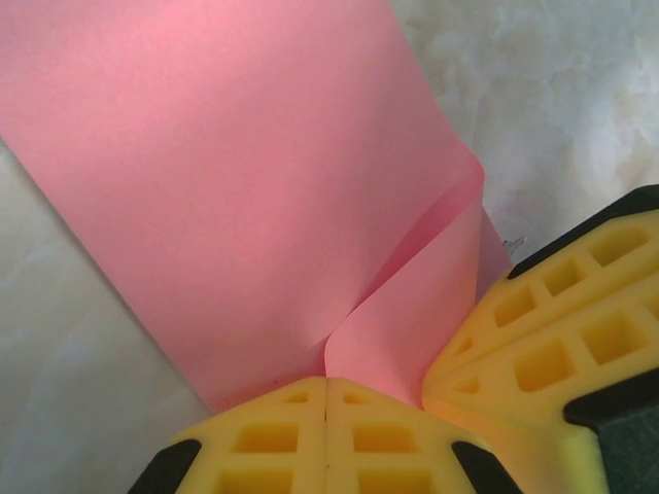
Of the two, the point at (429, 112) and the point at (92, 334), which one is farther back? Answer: The point at (429, 112) is further away.
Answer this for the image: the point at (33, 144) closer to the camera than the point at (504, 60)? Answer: Yes
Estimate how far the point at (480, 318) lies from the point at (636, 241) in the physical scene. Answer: They're about 1.5 inches apart.
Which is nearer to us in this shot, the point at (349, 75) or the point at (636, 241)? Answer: Pretty sure it's the point at (636, 241).
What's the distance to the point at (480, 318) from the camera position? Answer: 4.1 inches, roughly.
